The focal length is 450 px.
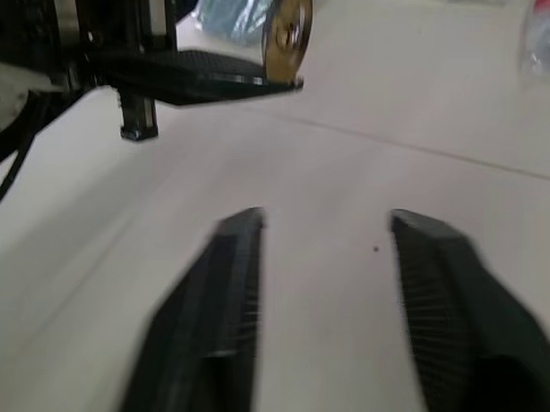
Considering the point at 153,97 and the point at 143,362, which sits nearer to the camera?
the point at 143,362

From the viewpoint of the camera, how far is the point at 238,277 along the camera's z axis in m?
0.072

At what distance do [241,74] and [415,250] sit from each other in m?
0.082

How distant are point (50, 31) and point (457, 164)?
9.65 inches

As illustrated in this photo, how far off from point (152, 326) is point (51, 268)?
349mm

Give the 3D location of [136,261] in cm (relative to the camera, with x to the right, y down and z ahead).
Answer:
(-10.3, 4.2, 34.0)

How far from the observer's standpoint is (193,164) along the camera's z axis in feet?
1.282

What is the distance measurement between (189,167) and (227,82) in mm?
261

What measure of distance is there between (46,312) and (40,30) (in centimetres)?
26.8

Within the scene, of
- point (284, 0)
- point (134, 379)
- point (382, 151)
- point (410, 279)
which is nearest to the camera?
point (134, 379)

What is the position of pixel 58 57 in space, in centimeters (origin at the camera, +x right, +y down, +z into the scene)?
(-6.6, -4.6, 13.8)

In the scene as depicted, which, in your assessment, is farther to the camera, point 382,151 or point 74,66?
point 382,151

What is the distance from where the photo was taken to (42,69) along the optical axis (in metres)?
0.141

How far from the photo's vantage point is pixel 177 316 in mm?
67

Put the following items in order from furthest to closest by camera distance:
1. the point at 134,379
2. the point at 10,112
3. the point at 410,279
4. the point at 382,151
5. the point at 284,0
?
the point at 382,151 > the point at 10,112 > the point at 284,0 > the point at 410,279 > the point at 134,379

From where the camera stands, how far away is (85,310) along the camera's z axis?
328 millimetres

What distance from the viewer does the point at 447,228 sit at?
0.273 feet

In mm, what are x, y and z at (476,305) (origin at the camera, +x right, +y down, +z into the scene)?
(30, 15, 65)

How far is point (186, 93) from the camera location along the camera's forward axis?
14.0 cm

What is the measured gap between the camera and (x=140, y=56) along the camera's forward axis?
14.4 centimetres

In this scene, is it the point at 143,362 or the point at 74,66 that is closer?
the point at 143,362

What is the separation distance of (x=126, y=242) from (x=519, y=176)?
0.286 metres

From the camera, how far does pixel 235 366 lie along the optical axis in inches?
2.45
